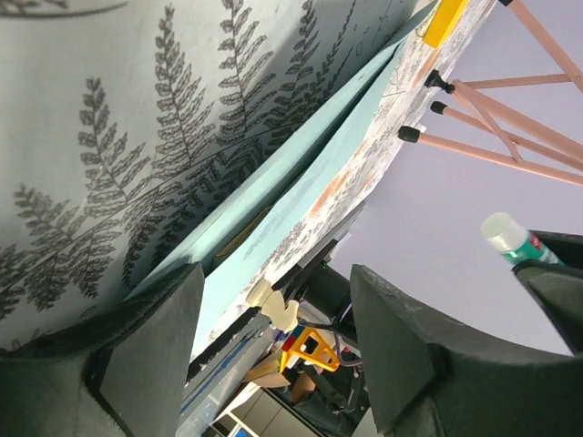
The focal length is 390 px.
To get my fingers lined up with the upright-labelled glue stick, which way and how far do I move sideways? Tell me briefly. Probably 13.0 centimetres right.
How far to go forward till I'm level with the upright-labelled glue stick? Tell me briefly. Roughly 4.7 centimetres ahead of the tips.
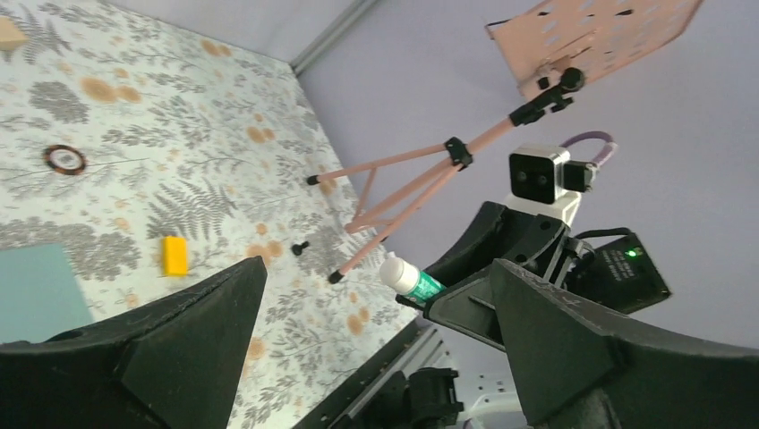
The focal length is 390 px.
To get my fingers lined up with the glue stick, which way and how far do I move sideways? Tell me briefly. Probably 1.4 centimetres right.
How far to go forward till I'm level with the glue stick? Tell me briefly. Roughly 3.5 centimetres ahead of the tips.
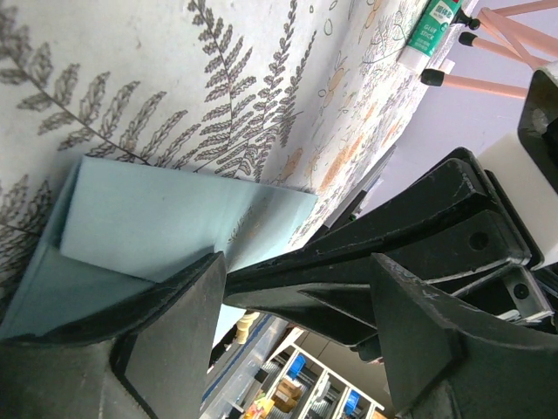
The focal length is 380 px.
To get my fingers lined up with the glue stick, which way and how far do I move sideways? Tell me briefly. Probably 9.4 centimetres right.
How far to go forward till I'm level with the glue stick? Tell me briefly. Roughly 17.9 centimetres ahead of the tips.
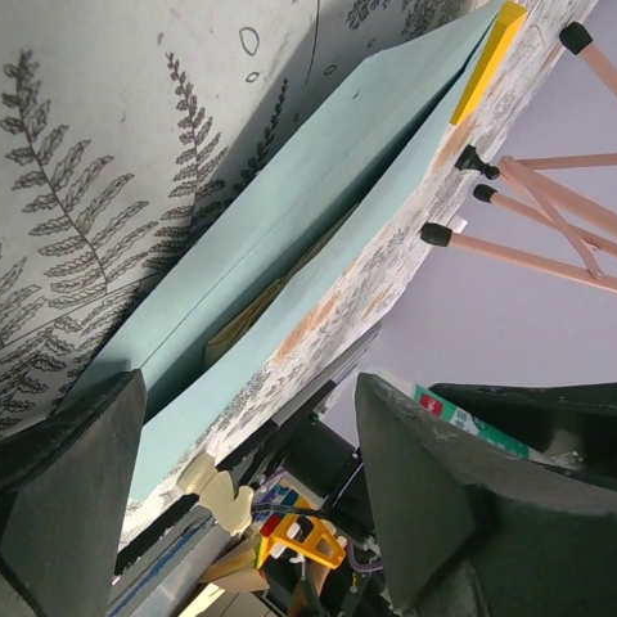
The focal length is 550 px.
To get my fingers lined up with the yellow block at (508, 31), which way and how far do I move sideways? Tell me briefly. Probably 11.2 centimetres right.
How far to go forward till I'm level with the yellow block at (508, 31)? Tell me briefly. Roughly 16.2 centimetres ahead of the tips.
